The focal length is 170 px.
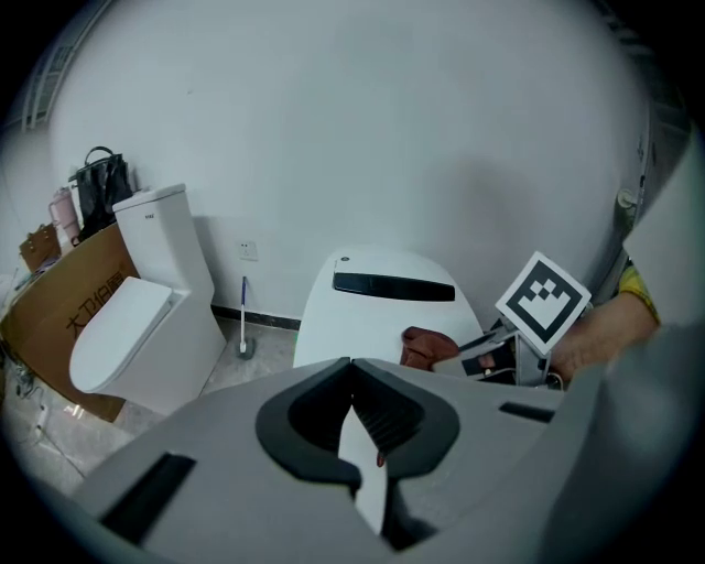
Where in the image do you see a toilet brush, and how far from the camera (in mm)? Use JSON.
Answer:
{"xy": [242, 346], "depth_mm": 647}

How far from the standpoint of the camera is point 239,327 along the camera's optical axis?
30.09 inches

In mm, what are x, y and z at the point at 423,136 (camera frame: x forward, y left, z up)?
(348, -193, 397)

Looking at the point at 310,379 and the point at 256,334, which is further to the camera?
the point at 256,334

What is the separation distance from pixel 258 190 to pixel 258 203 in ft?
0.140

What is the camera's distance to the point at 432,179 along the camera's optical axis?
1.359 feet

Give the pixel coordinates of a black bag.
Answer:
[101,182]

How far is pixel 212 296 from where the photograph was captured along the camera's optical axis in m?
0.541

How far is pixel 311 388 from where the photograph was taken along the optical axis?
0.061m

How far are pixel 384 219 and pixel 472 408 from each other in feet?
1.685

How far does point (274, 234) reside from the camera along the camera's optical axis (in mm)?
530

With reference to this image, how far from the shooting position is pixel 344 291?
13.94 inches

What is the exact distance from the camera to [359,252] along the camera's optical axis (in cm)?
45.9

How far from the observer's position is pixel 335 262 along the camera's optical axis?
0.409m

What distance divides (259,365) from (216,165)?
31.57 inches

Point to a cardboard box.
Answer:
(55,296)

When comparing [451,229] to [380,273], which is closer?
[380,273]

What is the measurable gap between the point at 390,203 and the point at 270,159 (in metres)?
0.382

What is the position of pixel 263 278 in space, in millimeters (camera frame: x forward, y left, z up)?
(640, 368, 12)

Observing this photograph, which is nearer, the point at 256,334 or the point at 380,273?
the point at 380,273
